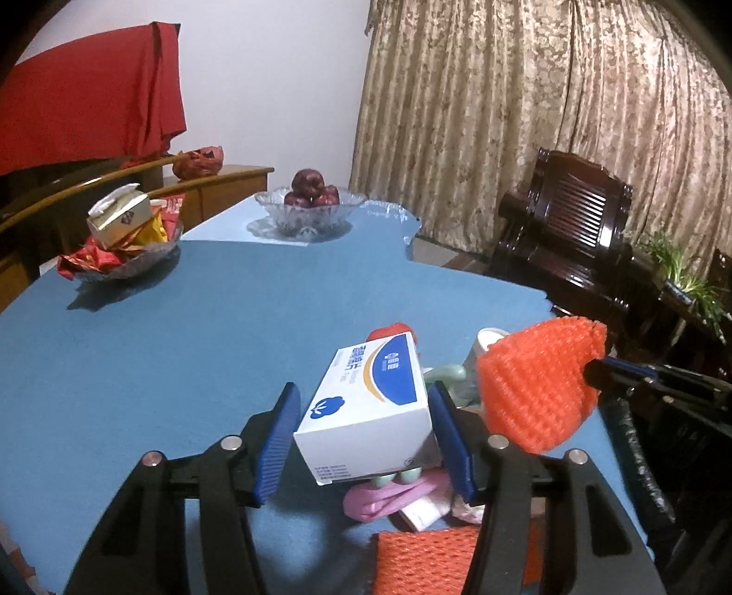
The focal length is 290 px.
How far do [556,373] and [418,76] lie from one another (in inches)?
98.26

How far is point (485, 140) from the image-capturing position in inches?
69.31

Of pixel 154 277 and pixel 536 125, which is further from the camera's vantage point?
pixel 536 125

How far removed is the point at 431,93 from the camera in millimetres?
1794

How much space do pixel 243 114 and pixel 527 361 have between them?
193.4 cm

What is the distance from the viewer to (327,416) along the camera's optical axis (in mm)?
109

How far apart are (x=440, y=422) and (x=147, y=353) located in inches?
14.14

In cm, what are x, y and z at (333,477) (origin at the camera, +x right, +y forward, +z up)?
(-1.4, 10.4, -7.7)

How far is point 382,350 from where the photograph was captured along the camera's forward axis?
0.173 meters

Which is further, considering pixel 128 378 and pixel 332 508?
pixel 128 378

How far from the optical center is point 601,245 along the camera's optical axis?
50.63 inches

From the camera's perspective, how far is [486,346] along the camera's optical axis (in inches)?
9.78

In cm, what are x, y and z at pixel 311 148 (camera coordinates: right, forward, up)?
(-42.5, 198.4, 117.7)

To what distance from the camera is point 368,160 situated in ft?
7.740

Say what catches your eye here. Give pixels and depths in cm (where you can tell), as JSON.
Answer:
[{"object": "pink wrapper", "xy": [387, 497], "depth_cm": 14.8}, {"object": "dark wooden chair", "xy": [573, 220], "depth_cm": 139.1}, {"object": "glass fruit bowl", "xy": [311, 211]}, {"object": "blue table", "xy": [178, 346], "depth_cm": 30.0}, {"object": "snack bowl", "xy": [122, 248], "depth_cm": 35.9}]

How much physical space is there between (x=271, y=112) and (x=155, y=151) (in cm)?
103.5

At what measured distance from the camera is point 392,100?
1.989 m

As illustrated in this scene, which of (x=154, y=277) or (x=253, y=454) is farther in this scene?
(x=154, y=277)
